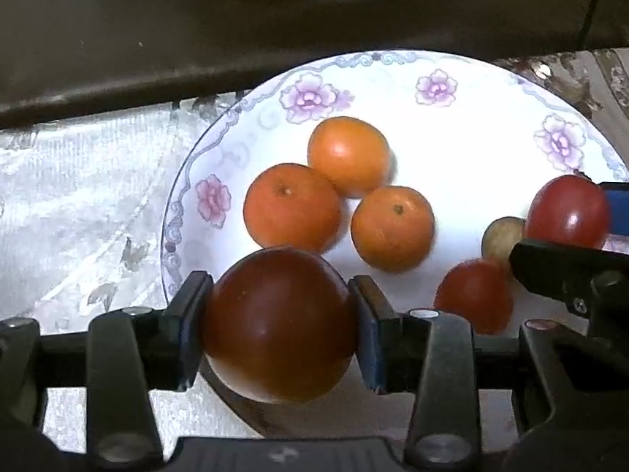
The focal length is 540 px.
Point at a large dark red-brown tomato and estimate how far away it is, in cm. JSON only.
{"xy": [279, 329], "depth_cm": 11.8}
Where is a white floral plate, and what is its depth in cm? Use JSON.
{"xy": [474, 135], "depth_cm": 22.8}
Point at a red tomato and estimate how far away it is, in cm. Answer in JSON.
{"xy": [567, 211], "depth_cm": 15.0}
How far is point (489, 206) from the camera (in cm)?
21.1
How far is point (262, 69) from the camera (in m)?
0.262
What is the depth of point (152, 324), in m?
0.107
